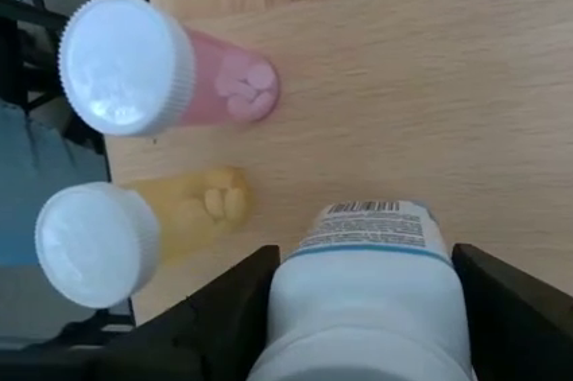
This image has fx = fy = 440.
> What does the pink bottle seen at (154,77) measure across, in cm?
2.2
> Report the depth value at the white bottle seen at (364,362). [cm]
5.8
